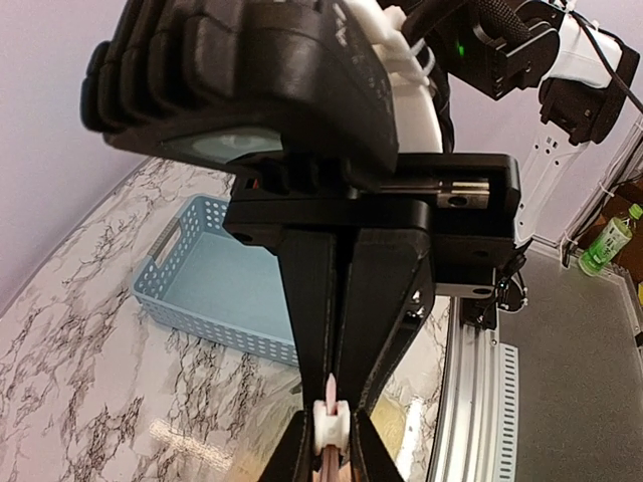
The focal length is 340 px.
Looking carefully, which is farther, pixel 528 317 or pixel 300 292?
pixel 528 317

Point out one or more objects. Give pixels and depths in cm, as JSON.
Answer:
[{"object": "green bottle", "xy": [610, 242], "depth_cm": 57.8}]

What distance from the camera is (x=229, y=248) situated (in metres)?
0.562

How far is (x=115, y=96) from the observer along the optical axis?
0.031 metres

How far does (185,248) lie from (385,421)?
0.400 metres

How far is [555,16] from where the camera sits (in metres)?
0.133

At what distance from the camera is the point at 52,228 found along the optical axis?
1.633ft

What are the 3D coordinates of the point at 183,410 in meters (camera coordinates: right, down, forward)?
(-0.185, 0.208, 0.374)

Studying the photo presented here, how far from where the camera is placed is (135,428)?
342mm

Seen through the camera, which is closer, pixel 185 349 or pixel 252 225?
pixel 252 225

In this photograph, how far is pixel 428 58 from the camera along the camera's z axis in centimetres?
6.4

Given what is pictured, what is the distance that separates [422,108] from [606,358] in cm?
72.6

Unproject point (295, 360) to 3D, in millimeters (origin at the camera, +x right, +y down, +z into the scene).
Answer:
(-41, 145, 416)

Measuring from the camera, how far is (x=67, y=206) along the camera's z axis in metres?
0.526

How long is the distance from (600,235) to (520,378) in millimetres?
423

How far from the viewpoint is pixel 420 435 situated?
393mm

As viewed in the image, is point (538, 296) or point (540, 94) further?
point (538, 296)

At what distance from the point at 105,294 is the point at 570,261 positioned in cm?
96.5
